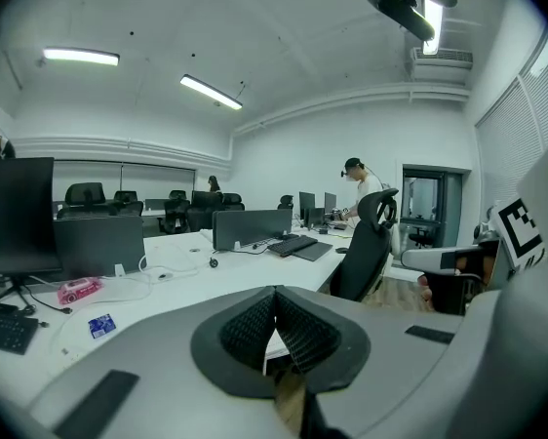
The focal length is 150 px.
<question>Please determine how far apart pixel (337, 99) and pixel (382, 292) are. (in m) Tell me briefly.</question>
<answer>approx 3.01 meters</answer>
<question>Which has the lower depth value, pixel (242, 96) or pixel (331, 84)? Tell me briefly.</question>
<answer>Going with pixel (331, 84).</answer>
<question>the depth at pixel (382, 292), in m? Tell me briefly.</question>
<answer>About 1.58 meters.</answer>
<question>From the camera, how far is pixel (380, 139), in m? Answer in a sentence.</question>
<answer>It's 1.88 meters away.</answer>
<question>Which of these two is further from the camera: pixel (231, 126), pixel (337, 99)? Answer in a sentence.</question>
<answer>Pixel (231, 126) is further.</answer>
